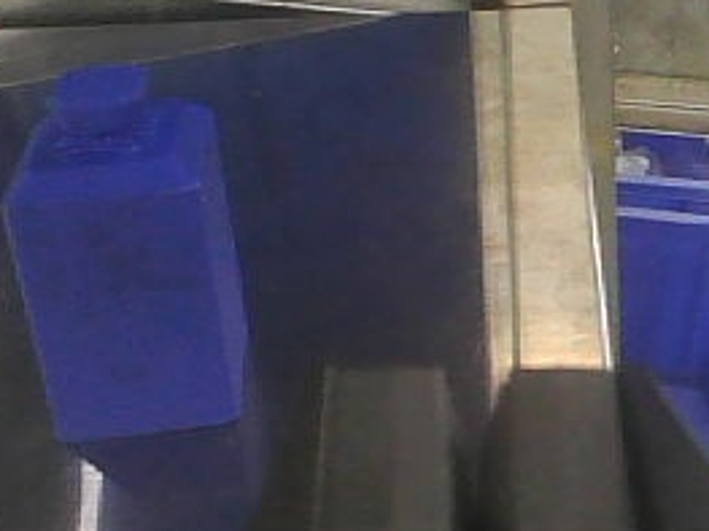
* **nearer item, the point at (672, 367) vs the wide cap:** the wide cap
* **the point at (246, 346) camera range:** 14.5 inches
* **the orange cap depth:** not in view
